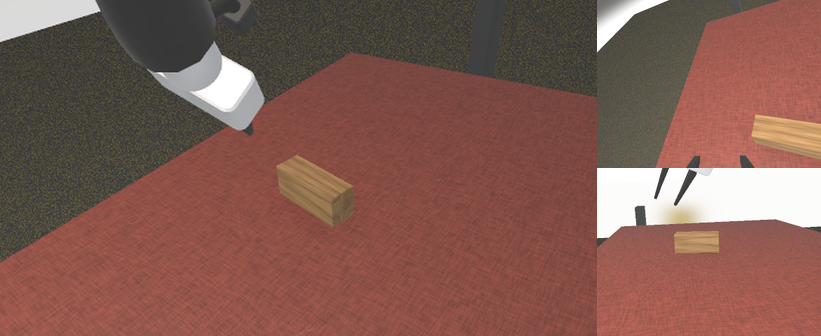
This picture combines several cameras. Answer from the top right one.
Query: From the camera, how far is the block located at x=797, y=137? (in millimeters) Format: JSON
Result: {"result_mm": 177}
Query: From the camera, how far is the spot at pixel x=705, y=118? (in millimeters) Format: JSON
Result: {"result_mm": 316}
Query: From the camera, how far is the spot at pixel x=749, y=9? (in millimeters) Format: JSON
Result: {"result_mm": 2116}
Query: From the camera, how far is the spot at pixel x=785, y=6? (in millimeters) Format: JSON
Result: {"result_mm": 446}
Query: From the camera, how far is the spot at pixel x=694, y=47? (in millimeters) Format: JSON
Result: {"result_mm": 2102}
